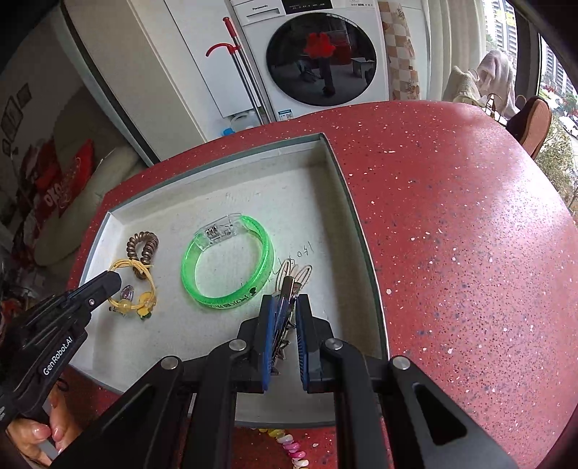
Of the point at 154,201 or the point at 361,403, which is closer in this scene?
the point at 361,403

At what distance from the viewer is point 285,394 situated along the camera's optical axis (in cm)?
11.2

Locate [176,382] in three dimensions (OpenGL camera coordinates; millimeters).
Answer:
(-35, -44, -56)

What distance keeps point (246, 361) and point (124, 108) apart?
3.379 feet

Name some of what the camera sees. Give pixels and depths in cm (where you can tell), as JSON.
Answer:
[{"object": "shallow white tray", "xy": [335, 173], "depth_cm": 15.8}, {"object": "brown coil hair tie", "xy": [143, 245]}, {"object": "green translucent bangle", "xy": [227, 263]}, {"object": "table", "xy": [469, 252], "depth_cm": 12.4}]

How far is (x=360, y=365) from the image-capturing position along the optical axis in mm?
63

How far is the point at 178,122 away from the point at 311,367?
3.107 ft

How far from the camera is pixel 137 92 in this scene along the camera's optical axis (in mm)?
559

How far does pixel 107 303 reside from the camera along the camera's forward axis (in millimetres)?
193

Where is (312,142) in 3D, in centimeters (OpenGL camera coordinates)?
(2.7, 9.5, -18.7)

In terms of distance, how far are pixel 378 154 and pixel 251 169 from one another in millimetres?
130

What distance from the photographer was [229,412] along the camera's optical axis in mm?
47

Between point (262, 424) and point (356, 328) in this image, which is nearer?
point (262, 424)

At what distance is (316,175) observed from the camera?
198mm

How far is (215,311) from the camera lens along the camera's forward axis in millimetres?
153

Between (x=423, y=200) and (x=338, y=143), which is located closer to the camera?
(x=423, y=200)

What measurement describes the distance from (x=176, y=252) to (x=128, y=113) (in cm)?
88.6

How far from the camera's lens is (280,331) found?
0.121 meters
